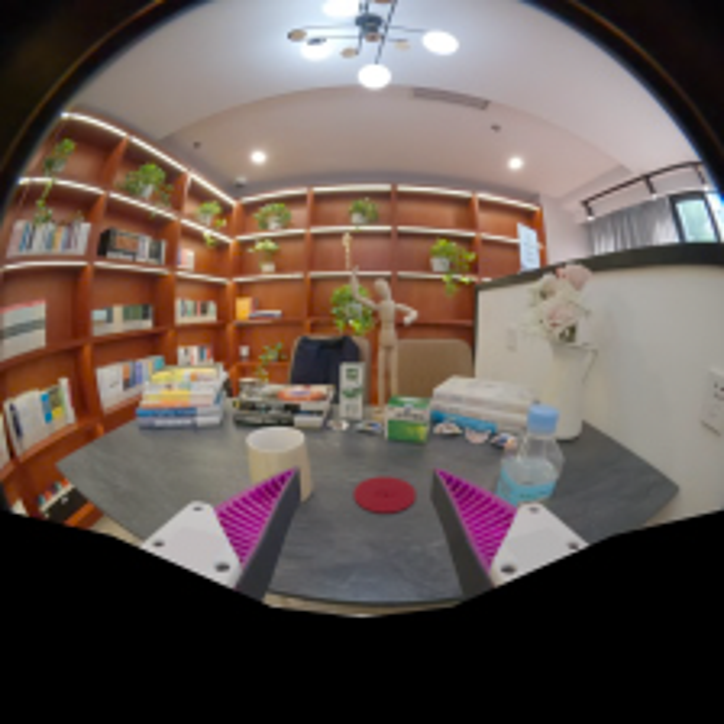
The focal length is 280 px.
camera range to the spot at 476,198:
2.2 metres
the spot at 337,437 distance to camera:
0.6 metres
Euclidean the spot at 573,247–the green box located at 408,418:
2.8 metres
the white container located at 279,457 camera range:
0.3 metres
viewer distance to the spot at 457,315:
2.6 metres
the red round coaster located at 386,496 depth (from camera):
0.4 metres
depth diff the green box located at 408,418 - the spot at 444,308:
-2.0 metres
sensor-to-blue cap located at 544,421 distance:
0.2 metres
